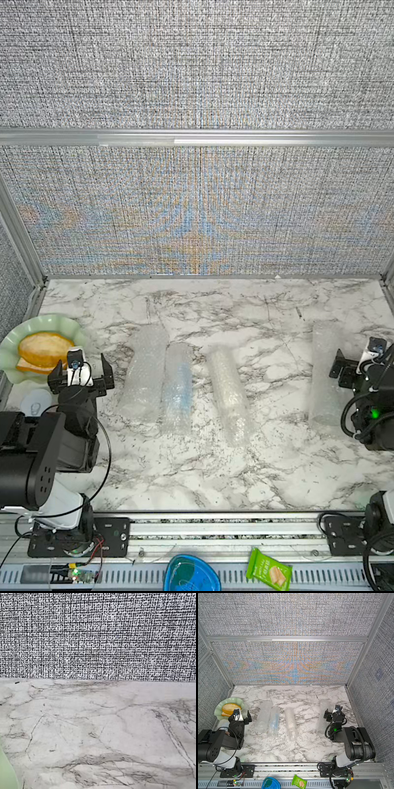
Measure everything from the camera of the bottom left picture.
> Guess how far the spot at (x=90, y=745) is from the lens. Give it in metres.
0.334 metres
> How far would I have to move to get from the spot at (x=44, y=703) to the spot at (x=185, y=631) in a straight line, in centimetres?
25.2 centimetres
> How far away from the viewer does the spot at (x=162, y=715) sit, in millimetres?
402 millimetres
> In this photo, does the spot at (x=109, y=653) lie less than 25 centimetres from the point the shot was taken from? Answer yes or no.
no
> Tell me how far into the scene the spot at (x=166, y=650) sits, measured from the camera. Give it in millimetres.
518 millimetres
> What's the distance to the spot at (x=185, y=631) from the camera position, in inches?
20.1 inches
